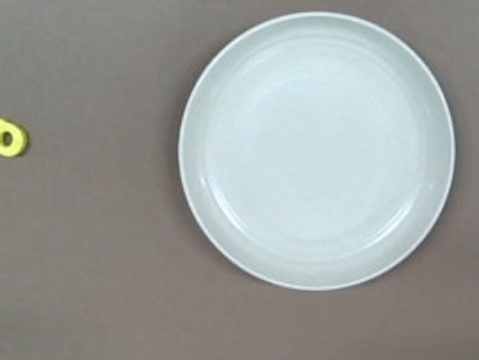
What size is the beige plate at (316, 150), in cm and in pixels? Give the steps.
Actual span ≈ 19.9 cm
Edge pixels: (316, 13), (316, 289)
Apparent span = 289 − 13 = 276 px
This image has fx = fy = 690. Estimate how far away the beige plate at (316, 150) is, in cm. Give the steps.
Distance from the camera = focal length × actual span ÷ apparent span = 690 × 19.9 ÷ 276 = 49.7 cm
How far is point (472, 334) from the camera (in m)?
0.563
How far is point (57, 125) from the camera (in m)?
0.511
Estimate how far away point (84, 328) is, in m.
0.560
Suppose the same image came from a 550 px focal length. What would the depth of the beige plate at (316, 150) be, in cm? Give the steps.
Distance from the camera = focal length × actual span ÷ apparent span = 550 × 19.9 ÷ 276 = 39.7 cm
